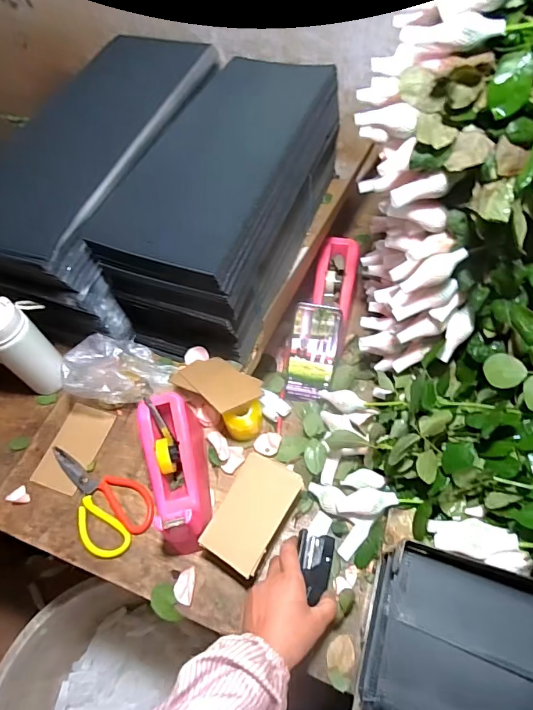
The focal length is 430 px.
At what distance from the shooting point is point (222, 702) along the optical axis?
0.40 m

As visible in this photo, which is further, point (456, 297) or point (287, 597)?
point (456, 297)

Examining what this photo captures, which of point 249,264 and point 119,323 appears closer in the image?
point 249,264

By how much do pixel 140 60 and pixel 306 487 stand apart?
908mm

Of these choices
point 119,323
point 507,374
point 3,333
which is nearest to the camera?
point 507,374

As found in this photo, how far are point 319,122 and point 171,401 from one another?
1.862 ft

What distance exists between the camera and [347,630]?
554 mm

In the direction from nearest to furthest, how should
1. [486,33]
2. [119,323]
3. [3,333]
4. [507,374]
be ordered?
1. [486,33]
2. [507,374]
3. [3,333]
4. [119,323]

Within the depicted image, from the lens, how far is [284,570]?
531mm

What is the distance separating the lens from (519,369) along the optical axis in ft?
1.83

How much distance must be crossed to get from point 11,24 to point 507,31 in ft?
3.56

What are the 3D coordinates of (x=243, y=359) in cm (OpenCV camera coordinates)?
(-3.9, 0.8, 73.2)

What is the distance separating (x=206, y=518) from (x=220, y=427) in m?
0.15

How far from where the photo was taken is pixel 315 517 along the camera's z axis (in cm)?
61.6

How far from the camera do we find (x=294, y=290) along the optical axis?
75.8cm

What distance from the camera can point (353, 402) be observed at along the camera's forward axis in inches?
25.88

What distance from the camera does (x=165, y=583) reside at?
0.59 m

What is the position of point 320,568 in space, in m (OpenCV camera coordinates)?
(0.071, 0.279, 0.566)

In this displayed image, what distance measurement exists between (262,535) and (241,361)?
0.28m

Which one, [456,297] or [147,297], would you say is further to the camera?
[147,297]

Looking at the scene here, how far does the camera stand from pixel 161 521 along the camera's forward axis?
0.54 metres

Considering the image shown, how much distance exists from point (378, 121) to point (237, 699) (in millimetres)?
611

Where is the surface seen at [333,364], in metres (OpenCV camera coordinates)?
(0.107, 0.015, 0.691)
